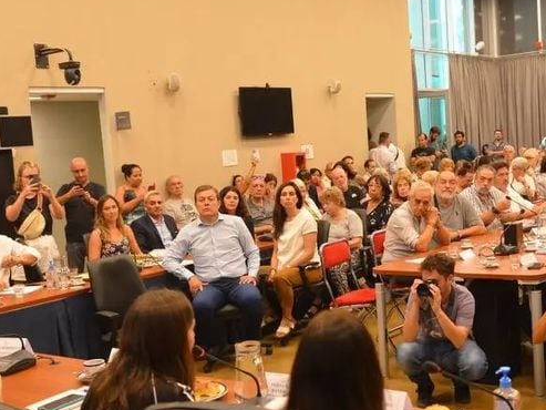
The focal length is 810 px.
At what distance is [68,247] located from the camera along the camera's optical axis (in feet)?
24.1

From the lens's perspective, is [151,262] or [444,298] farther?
[151,262]

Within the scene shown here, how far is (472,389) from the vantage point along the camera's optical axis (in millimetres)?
4889

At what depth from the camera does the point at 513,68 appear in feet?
58.5

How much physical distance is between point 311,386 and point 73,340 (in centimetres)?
412

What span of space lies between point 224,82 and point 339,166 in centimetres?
177

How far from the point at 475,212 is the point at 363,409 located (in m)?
5.12

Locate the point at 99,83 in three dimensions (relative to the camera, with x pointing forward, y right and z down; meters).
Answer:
(8.66, -1.81, -1.26)

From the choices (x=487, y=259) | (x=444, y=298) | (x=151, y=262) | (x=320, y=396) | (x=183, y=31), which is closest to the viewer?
(x=320, y=396)

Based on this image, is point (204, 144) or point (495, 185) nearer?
point (495, 185)

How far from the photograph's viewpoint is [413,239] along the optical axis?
19.3 ft

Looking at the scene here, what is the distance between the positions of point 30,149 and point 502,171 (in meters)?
4.65

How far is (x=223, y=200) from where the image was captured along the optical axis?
25.5 ft

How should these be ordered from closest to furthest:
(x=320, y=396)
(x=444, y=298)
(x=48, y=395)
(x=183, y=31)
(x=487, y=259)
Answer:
(x=320, y=396) < (x=48, y=395) < (x=444, y=298) < (x=487, y=259) < (x=183, y=31)

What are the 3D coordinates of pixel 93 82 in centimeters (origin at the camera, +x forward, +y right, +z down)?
(859, -185, -127)

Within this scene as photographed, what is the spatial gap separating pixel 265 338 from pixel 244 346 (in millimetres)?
3791

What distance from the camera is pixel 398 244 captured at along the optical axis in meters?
5.94

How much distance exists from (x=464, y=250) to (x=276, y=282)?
1635 millimetres

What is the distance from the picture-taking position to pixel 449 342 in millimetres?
4620

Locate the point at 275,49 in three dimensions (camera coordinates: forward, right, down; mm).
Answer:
(10771, 40, -2051)

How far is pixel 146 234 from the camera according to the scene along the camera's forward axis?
7.20m

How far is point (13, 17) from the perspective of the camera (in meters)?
7.87
